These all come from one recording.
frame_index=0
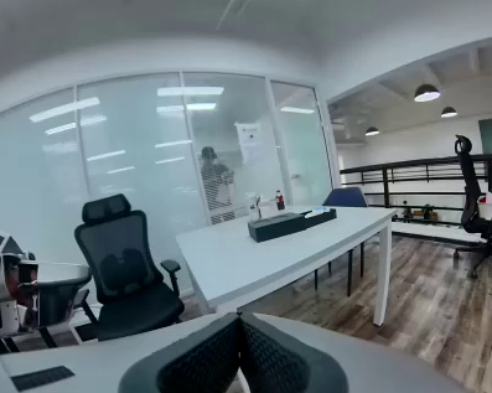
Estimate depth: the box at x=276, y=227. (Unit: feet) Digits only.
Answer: 2.6
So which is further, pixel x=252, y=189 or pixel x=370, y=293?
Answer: pixel x=252, y=189
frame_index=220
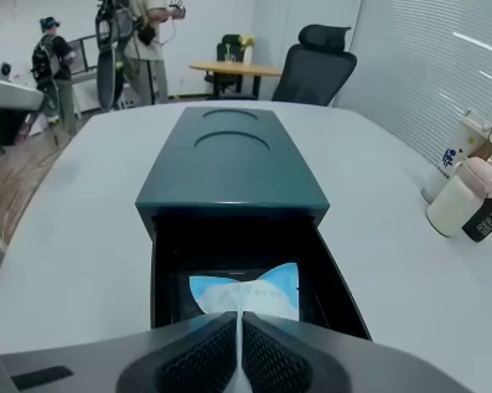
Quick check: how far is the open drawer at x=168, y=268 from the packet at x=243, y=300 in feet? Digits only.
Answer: 0.2
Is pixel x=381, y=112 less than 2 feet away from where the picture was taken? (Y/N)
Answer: N
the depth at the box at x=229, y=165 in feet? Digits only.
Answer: 0.6
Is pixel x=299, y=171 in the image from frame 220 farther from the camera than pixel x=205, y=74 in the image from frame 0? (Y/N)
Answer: N
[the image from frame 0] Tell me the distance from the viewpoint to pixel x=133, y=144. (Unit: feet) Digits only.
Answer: 5.3
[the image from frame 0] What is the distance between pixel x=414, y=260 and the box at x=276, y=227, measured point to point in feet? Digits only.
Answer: 5.7
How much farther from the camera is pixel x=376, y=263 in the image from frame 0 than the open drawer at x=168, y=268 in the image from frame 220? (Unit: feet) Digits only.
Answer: 4.9
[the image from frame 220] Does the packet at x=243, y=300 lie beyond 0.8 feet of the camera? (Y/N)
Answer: N
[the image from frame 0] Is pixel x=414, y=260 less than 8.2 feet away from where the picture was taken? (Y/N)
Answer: Y
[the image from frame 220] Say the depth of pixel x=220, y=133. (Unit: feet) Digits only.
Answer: 0.7
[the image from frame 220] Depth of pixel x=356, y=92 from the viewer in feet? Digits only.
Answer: 4.0
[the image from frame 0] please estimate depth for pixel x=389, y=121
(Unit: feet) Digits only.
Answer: 10.1
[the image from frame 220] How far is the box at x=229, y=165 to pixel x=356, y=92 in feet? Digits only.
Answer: 5.0
